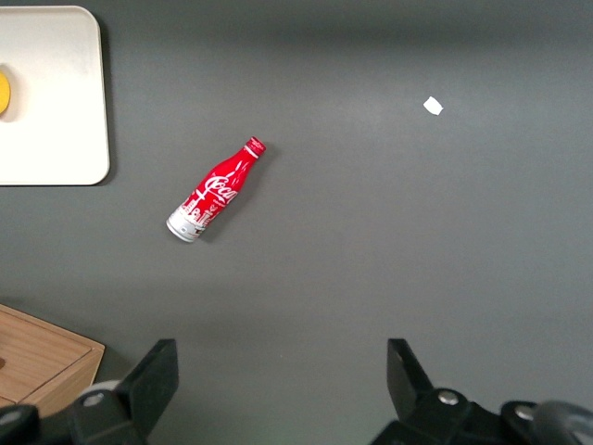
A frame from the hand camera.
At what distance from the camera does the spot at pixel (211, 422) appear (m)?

0.615 metres

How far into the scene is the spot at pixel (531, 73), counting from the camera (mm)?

549 millimetres

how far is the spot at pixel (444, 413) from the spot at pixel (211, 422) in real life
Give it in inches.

25.0 inches

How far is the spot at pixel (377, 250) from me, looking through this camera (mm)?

581 millimetres

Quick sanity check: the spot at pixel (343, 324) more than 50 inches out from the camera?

no

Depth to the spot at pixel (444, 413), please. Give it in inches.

3.5 inches

